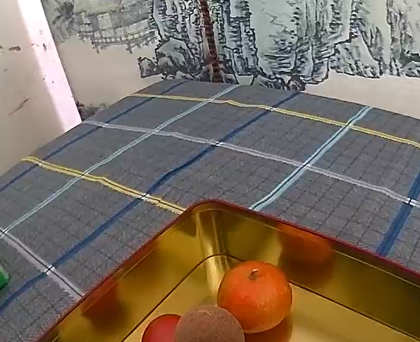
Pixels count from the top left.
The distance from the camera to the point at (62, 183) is 39.0 centimeters.
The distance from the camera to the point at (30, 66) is 95.1 centimeters.
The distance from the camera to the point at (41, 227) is 32.1 centimeters.
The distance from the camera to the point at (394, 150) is 34.7 centimeters.
